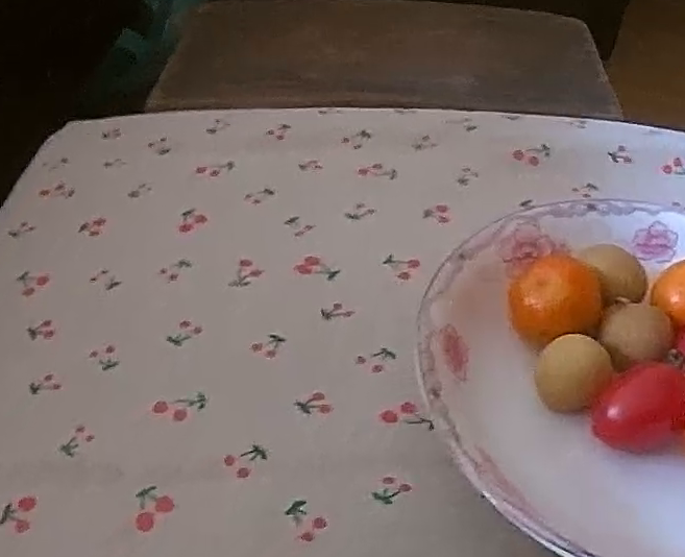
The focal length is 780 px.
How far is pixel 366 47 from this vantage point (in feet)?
1.595

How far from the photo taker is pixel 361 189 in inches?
14.79

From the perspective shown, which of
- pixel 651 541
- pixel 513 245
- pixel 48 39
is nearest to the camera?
pixel 651 541

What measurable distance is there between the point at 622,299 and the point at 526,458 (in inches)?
3.00

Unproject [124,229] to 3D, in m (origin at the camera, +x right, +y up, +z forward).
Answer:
(-0.100, 0.025, 0.351)

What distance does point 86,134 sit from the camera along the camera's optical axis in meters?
0.422

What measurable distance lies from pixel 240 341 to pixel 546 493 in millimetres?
129

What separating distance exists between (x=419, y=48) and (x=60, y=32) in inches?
10.41

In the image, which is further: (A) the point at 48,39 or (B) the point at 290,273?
(A) the point at 48,39

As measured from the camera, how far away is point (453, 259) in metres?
0.283

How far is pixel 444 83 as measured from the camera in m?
0.451

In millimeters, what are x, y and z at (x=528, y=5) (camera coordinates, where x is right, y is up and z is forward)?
(224, 365, 963)

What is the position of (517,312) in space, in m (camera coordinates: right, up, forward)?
(0.062, -0.012, 0.274)

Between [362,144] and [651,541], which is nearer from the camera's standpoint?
[651,541]

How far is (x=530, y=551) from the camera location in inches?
8.98

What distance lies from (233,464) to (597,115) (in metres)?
0.301

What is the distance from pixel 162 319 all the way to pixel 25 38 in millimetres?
283

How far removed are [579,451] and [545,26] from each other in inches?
14.45

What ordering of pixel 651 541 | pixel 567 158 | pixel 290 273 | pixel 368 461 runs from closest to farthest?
1. pixel 651 541
2. pixel 368 461
3. pixel 290 273
4. pixel 567 158

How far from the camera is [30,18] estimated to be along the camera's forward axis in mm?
477

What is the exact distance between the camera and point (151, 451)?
0.842 ft

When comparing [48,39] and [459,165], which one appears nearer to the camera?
[459,165]

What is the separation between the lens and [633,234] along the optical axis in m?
0.313
